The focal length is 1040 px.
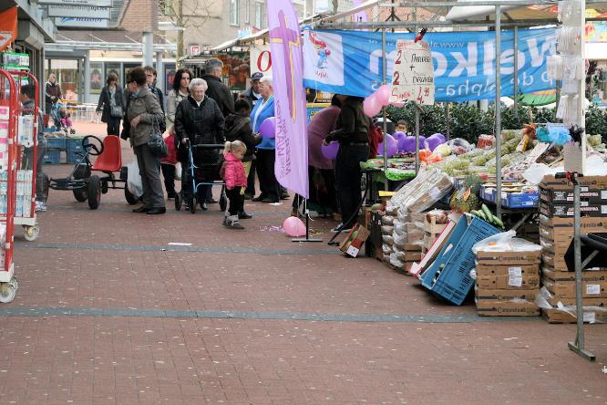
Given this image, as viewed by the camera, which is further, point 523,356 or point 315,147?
point 315,147

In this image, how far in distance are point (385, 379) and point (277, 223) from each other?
8.07 metres

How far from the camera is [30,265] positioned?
407 inches

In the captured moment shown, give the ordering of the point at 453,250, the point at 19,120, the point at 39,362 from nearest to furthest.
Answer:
the point at 39,362 → the point at 453,250 → the point at 19,120

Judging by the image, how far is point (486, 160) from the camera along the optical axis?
11.2 meters

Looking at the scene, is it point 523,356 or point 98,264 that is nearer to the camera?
point 523,356

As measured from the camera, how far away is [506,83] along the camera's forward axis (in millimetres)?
12989

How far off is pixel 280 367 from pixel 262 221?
8027 mm

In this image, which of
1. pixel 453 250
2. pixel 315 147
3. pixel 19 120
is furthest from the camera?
pixel 315 147

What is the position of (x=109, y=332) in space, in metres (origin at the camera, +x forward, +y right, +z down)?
(7.54, -1.41, 0.94)

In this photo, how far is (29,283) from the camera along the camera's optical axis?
943cm

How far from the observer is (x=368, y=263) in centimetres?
1138

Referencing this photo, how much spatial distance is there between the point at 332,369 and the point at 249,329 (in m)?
1.26

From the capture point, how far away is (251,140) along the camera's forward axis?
15777 mm

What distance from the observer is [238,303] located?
881 cm

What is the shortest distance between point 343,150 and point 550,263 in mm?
4892

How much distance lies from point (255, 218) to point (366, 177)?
215cm

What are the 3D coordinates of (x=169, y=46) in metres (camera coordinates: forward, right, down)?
(47.03, -6.06, -7.10)

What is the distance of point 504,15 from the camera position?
45.2 ft

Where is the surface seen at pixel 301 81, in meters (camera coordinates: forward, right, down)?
(11.92, -0.03, -1.39)

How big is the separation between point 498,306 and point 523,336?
26.9 inches

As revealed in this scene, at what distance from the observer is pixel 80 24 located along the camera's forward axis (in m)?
28.9

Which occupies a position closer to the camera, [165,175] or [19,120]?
[19,120]
